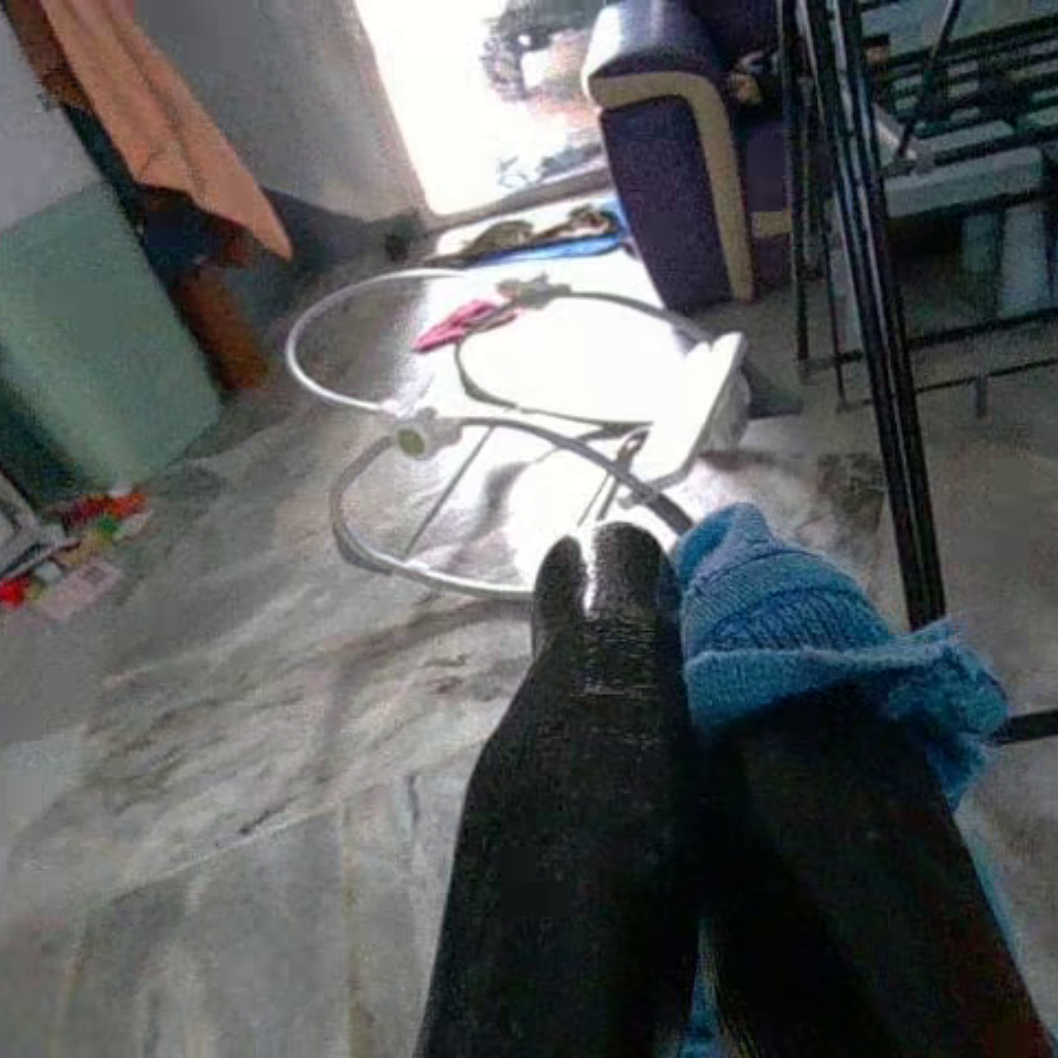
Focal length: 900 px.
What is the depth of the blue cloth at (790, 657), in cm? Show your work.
Real span ≈ 2.7 cm
Opposite edges: (682, 592), (978, 771)
Span in pixels = √((978 - 682)² + (771 - 592)²) = 346 px
Distance from the camera = focal length × real span / span in pixels = 900 × 2.7 / 346 = 7.0 cm
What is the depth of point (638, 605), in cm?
7.2
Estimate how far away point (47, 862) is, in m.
1.013
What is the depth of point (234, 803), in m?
1.015
